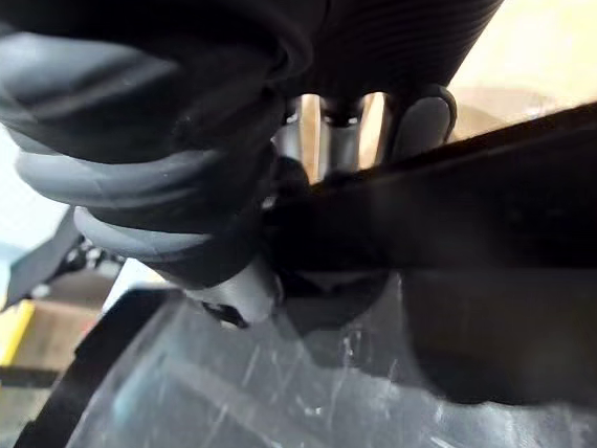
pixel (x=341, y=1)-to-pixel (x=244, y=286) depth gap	3.3 cm
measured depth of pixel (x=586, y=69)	13.5 cm
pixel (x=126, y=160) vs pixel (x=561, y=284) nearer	pixel (x=126, y=160)
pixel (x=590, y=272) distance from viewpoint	9.3 cm
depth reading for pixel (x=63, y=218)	119.6 cm
